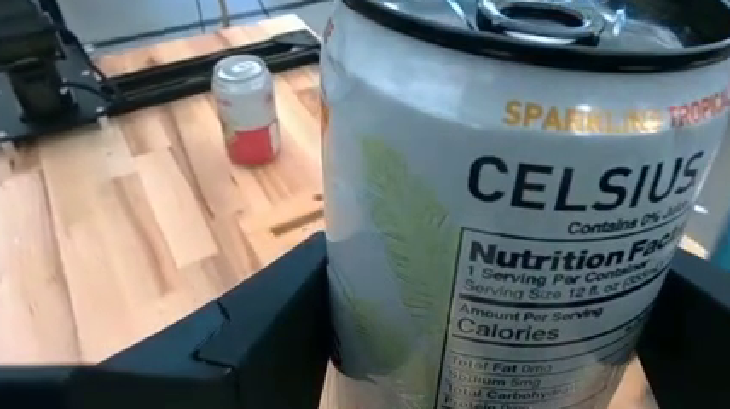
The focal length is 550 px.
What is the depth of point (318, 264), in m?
0.088
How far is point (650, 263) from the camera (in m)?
0.072
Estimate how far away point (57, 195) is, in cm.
61.1
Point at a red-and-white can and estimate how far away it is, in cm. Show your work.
Pixel: (243, 87)
Opposite edges: (238, 55), (252, 164)
Apparent span = sqrt((252 - 238)^2 + (164 - 55)^2) = 110 px
Real span: about 12.9 cm
Distance = focal length * real span / apparent span = 550 * 12.9 / 110 = 64.5 cm
